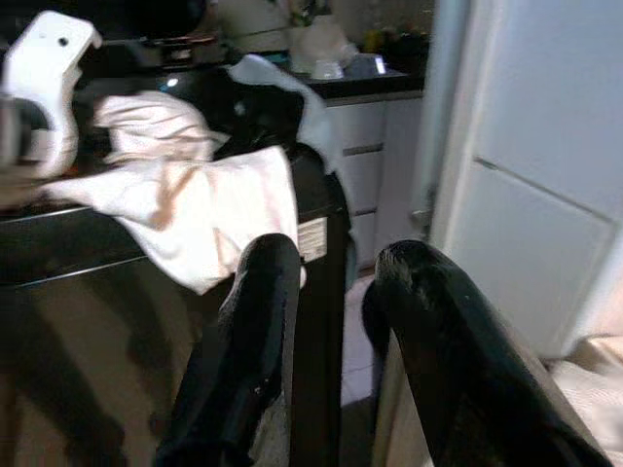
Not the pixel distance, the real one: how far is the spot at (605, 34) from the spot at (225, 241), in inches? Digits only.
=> 11.4
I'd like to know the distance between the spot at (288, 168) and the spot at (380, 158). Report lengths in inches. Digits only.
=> 31.8
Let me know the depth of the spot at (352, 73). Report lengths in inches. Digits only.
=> 41.9
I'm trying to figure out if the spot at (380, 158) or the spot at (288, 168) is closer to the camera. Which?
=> spot at (288, 168)
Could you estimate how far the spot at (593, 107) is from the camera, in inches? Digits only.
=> 8.9
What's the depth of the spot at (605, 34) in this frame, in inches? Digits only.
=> 8.5
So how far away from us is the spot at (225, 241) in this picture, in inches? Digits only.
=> 13.2
